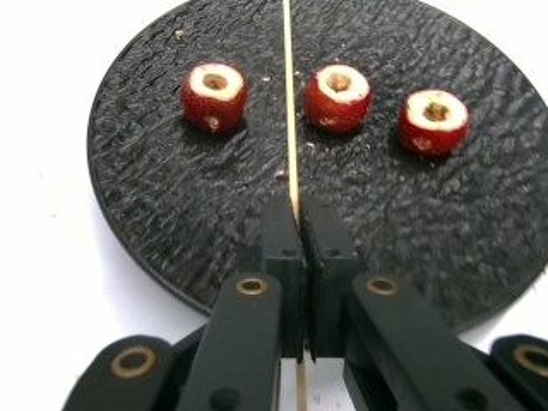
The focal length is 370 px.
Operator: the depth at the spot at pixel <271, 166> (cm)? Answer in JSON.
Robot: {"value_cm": 16.6}
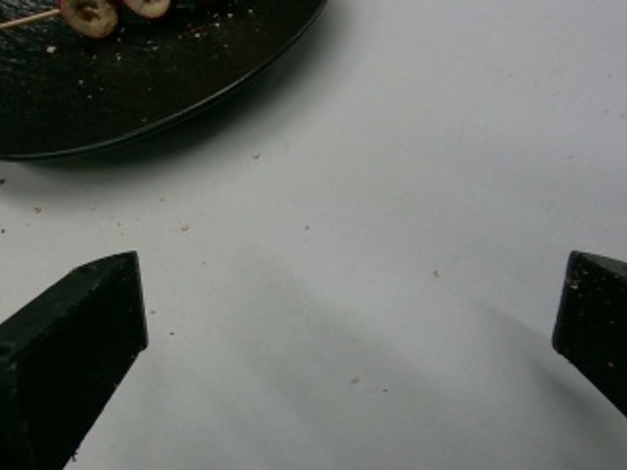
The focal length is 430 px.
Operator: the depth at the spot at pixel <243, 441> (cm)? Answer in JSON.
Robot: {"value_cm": 10.8}
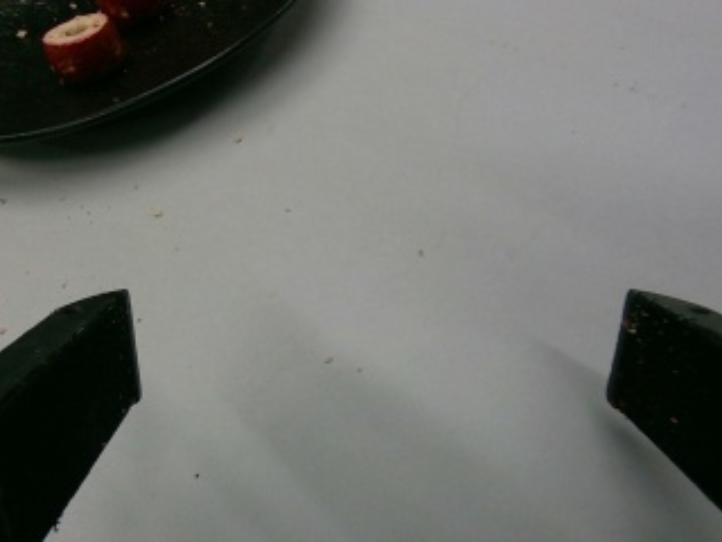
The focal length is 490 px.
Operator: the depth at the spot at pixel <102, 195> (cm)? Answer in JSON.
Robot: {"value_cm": 16.7}
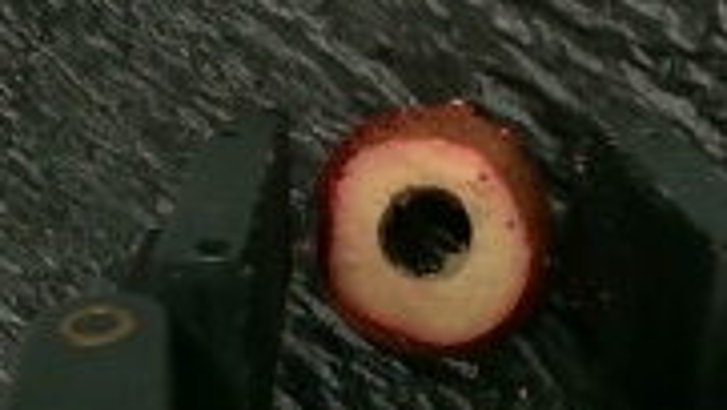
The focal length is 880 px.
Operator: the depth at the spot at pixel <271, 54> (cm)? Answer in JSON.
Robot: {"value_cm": 12.2}
